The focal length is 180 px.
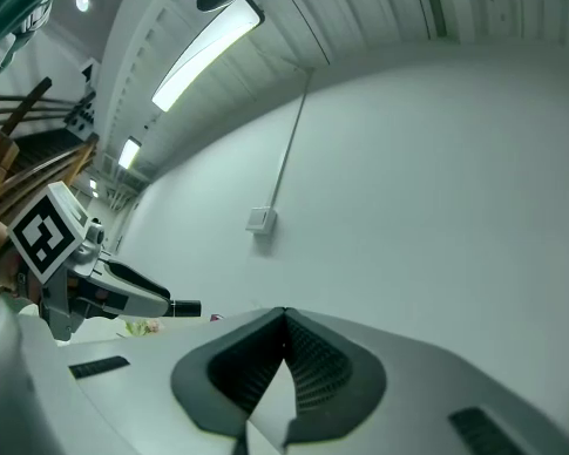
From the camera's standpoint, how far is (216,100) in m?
1.412

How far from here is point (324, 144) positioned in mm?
614

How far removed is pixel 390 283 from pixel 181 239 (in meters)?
1.040

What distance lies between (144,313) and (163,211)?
160.7 cm

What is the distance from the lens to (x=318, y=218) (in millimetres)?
500

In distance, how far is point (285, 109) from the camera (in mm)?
918

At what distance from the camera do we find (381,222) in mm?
395

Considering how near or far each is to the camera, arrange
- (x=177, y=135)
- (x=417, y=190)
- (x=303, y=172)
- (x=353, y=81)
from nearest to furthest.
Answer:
(x=417, y=190)
(x=303, y=172)
(x=353, y=81)
(x=177, y=135)

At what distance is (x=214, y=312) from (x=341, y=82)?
1.213m

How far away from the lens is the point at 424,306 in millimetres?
276

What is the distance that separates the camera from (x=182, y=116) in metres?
1.656

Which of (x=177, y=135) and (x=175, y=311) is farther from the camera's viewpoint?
(x=177, y=135)

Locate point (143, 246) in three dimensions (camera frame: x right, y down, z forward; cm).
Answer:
(-133.9, 18.9, 142.3)

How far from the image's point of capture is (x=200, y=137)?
1810 millimetres

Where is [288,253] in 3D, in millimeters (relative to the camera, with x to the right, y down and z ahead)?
(10, 77, 509)

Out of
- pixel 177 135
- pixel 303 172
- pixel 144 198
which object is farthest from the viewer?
pixel 144 198

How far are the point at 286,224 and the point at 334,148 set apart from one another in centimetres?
32.0

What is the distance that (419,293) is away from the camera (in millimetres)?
291

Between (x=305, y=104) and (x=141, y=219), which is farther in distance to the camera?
(x=141, y=219)

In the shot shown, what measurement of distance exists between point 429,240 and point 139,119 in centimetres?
303.0

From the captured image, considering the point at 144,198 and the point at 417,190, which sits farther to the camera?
the point at 144,198

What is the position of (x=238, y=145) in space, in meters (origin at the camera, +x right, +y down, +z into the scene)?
(-0.290, -0.517, 1.044)

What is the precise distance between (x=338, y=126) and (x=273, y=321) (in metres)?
0.722
